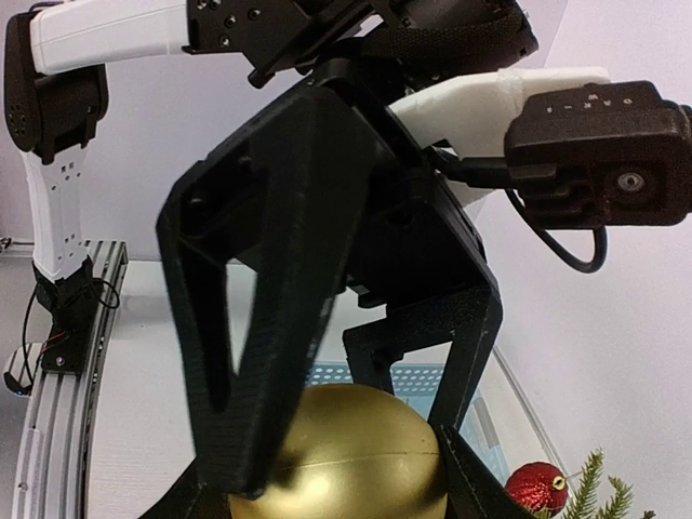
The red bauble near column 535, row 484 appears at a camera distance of 0.229m.
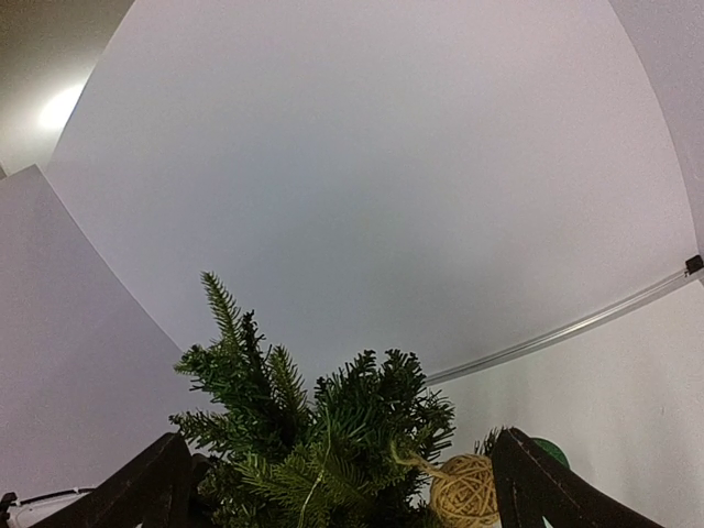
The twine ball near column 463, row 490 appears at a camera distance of 0.202m.
